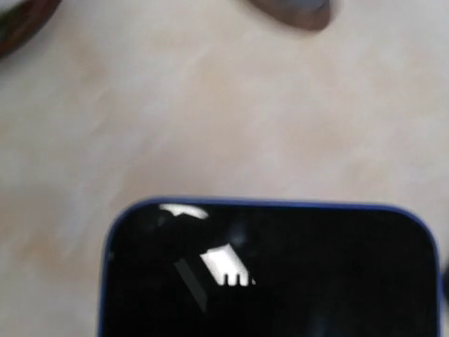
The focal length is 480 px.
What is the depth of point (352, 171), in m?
0.264
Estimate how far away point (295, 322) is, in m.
0.092
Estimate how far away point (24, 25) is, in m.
0.165
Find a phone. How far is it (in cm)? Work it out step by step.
Pixel: (257, 319)
Edges: (99, 318), (440, 318)
Size in pixels = 440 - 99 = 341 px
Physical size: about 6.8 cm
Distance = focal length * physical size / size in pixels = 480 * 6.8 / 341 = 9.6 cm
